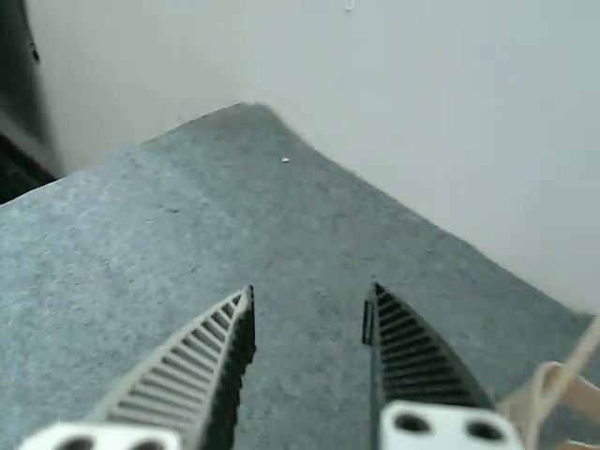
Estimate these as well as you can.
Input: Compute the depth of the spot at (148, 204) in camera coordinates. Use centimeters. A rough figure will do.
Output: That's 47 cm.
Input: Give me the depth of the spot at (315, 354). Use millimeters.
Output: Somewhere near 380 mm.
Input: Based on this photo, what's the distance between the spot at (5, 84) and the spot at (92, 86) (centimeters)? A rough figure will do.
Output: About 44 cm apart.
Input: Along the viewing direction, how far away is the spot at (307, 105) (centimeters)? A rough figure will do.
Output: Its depth is about 55 cm.
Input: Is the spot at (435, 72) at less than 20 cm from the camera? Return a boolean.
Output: False
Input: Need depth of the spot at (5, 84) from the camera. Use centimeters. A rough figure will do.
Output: The camera is 110 cm from the spot at (5, 84).
